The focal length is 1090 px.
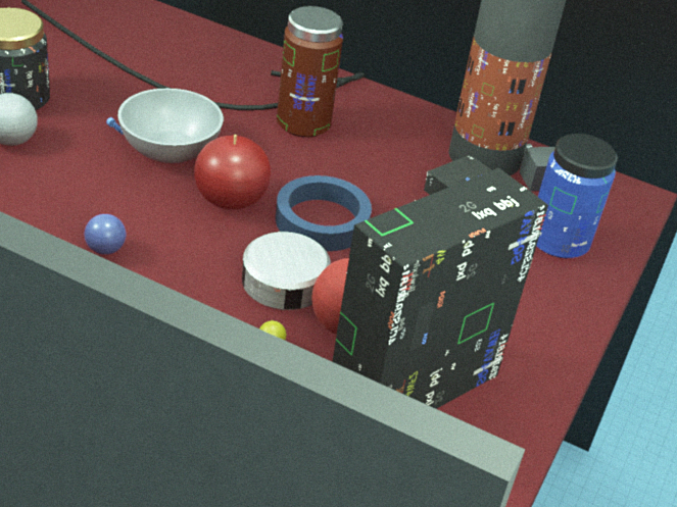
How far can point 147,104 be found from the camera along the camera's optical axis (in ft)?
4.09

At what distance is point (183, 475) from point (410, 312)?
0.33m

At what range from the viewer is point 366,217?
1.14m

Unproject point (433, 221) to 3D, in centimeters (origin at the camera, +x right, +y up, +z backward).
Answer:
(7.4, 2.5, -85.3)

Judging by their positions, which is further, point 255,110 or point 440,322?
point 255,110

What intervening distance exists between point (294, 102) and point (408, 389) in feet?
1.49

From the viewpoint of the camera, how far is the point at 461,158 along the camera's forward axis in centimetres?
124.3

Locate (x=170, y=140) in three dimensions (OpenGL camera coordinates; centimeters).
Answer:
(-19.1, 12.9, -124.4)

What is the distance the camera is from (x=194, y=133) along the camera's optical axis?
125.2 cm

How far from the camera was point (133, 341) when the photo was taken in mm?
511

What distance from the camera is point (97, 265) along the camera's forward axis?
516mm

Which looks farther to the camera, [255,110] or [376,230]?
[255,110]

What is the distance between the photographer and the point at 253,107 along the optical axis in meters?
1.32

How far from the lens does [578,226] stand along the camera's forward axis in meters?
1.13

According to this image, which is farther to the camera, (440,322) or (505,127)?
(505,127)

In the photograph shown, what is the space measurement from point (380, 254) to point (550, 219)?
0.37m

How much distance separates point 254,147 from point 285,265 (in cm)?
15.5
